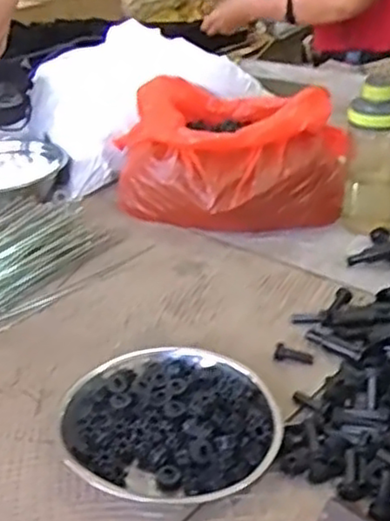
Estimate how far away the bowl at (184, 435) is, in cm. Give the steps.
Edge pixels: (57, 426), (284, 426)
Actual span ≈ 19.6 cm
Span in the image = 284 - 57 = 227 px
Focal length ≈ 680 px
Distance = focal length · actual span / span in the image = 680 · 19.6 / 227 = 58.7 cm
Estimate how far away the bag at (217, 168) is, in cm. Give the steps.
Edge pixels: (113, 141), (347, 158)
Actual span ≈ 33.2 cm
Span in the image = √((347 - 113)² + (158 - 141)²) = 235 px
Distance = focal length · actual span / span in the image = 680 · 33.2 / 235 = 96.1 cm
